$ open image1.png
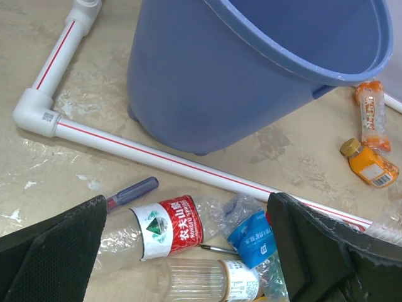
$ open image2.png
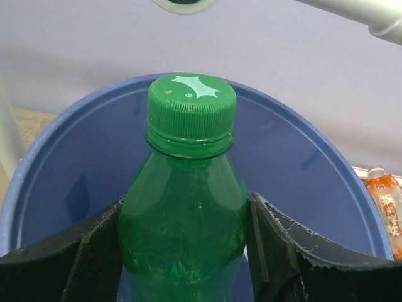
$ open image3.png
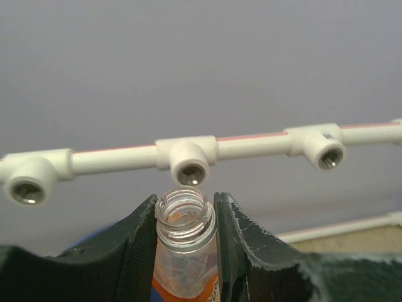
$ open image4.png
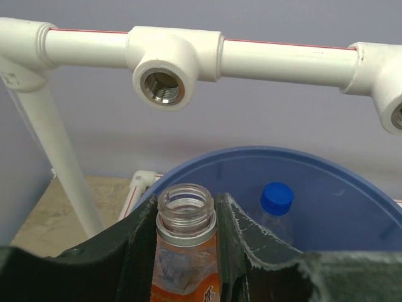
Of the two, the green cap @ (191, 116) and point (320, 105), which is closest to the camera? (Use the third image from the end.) The green cap @ (191, 116).
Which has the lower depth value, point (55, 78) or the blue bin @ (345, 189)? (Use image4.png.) The blue bin @ (345, 189).
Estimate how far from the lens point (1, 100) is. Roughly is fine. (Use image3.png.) 441 mm.
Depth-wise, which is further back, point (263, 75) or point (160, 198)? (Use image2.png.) Point (263, 75).
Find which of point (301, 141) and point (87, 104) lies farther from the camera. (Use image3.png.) Point (87, 104).
